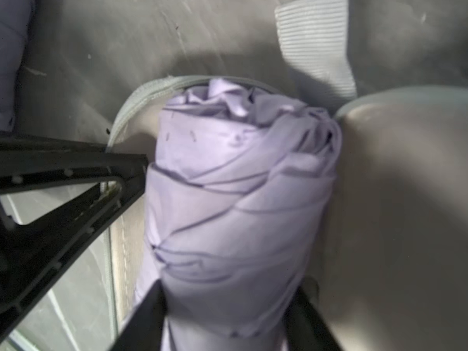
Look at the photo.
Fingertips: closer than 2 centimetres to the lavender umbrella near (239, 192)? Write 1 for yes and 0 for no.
0

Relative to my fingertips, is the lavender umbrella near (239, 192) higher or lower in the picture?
higher

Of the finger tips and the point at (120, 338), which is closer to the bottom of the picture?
the point at (120, 338)

